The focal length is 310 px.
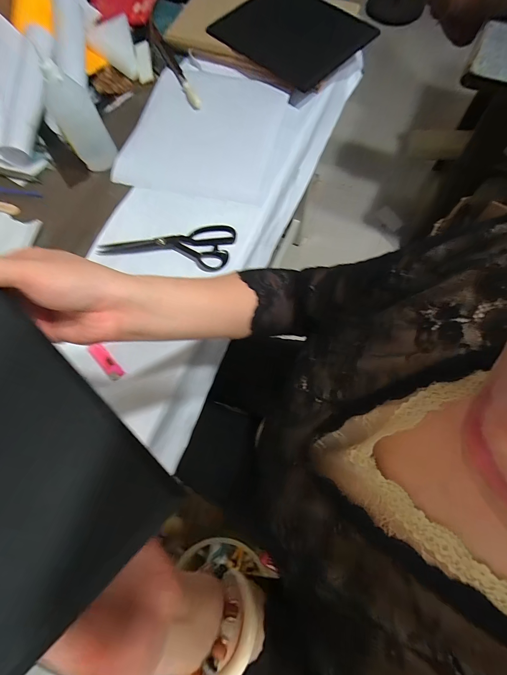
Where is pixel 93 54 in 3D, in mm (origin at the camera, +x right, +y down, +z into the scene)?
(-363, -645, 696)

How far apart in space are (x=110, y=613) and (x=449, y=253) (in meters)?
0.327

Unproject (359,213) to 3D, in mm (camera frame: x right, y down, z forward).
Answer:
(483, -562, 1391)

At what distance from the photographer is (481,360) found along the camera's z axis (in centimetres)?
19.3

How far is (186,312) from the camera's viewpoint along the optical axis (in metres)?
0.284

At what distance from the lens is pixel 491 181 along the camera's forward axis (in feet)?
3.163

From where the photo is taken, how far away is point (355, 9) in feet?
2.280

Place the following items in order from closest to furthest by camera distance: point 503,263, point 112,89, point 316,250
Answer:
point 503,263 < point 112,89 < point 316,250

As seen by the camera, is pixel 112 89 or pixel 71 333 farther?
pixel 112 89

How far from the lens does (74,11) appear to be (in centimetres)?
67.5

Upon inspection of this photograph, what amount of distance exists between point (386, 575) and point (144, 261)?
0.547 meters

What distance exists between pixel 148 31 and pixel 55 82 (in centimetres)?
39.8

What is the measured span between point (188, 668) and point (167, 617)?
0.199 ft

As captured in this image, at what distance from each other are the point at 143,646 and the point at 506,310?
305 millimetres

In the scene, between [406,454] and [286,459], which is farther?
[286,459]

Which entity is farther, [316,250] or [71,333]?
[316,250]

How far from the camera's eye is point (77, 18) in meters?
0.678

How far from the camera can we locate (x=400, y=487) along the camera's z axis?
0.204 m

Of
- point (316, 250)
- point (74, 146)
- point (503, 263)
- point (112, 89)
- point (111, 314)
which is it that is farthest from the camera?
point (316, 250)

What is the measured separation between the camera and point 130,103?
69.9cm

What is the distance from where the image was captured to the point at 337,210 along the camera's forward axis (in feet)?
4.388

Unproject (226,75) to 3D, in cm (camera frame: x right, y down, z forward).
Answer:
(-6.2, -60.6, 70.8)
